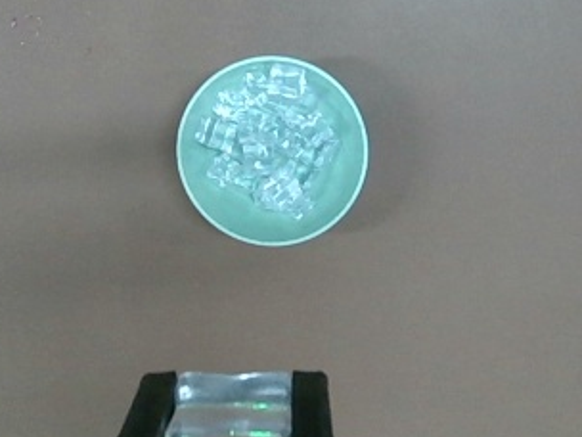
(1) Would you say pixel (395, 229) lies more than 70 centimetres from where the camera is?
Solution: no
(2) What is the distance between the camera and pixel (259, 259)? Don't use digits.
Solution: fifty-nine centimetres
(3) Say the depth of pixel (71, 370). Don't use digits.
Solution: sixty-three centimetres
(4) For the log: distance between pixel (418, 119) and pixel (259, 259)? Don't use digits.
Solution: seventeen centimetres
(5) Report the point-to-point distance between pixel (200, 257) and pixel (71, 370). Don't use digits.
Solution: fifteen centimetres
